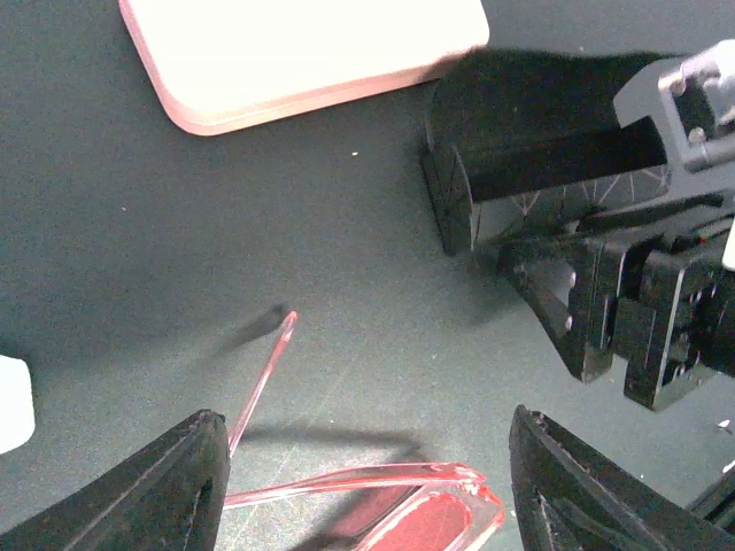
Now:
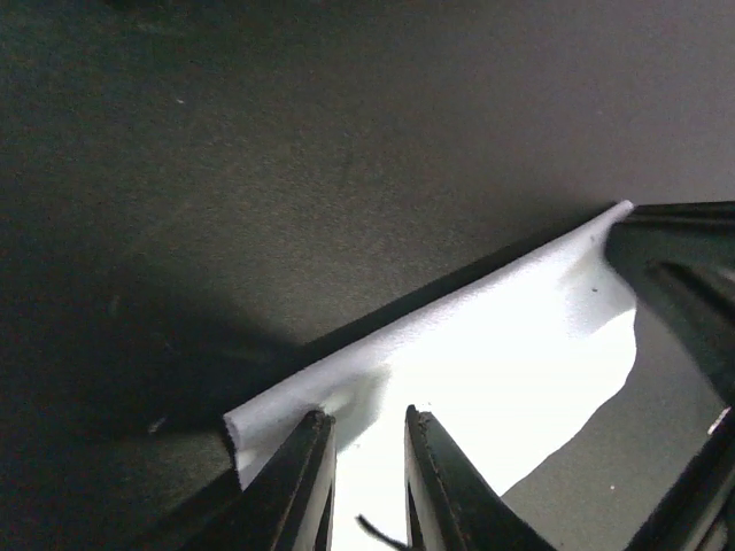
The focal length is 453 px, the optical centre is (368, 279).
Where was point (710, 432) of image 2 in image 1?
[724, 471]
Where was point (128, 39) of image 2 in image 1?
[436, 231]
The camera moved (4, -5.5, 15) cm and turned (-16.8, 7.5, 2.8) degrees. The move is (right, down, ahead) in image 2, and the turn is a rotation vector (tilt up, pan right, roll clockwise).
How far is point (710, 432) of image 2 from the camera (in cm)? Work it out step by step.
In image 1: (724, 471)
Lens distortion: small
With the camera's turn undone = (724, 471) rotated by (16.8, -7.5, -2.8) degrees = (622, 305)
Shift in y = 305 - 432 = -127 px
Pixels from centre = 305 - 279 = 26 px
Depth = (focal length × move down - pixels from centre × move ahead) / shift = (453 × (-5.5) - 26 × 15) / (-127) = (-2491.5 - 390) / (-127) = -2881.5 / (-127) = 22.7 cm
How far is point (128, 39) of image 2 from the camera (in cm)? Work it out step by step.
In image 1: (436, 231)
Lens distortion: small
With the camera's turn undone = (436, 231) rotated by (16.8, -7.5, -2.8) degrees = (373, 87)
Shift in x = 373 - 128 = 245 px
Pixels from centre = 373 - 368 = 5 px
Depth = (focal length × move right - pixels from centre × move ahead) / shift = (453 × 4 - 5 × 15) / 245 = (1812 - 75) / 245 = 1737 / 245 = 7.1 cm
